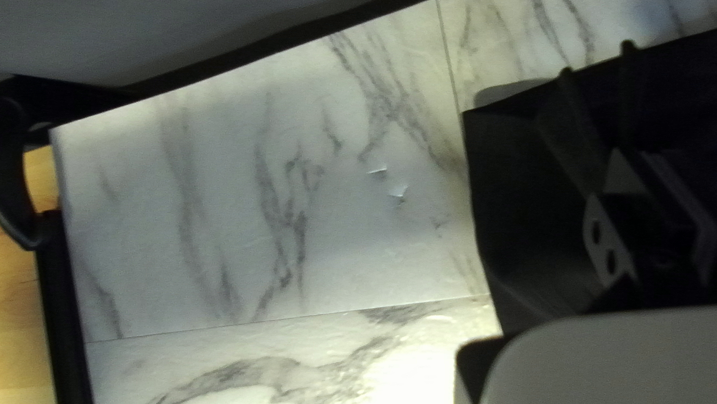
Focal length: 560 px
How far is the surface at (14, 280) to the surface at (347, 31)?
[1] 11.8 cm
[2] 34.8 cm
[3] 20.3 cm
2
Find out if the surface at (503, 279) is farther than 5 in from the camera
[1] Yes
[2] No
1
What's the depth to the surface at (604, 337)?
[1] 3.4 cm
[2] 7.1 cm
2
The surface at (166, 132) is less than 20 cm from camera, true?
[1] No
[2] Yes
1
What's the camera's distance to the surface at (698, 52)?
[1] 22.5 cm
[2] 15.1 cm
1
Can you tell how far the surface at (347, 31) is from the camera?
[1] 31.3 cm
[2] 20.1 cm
1
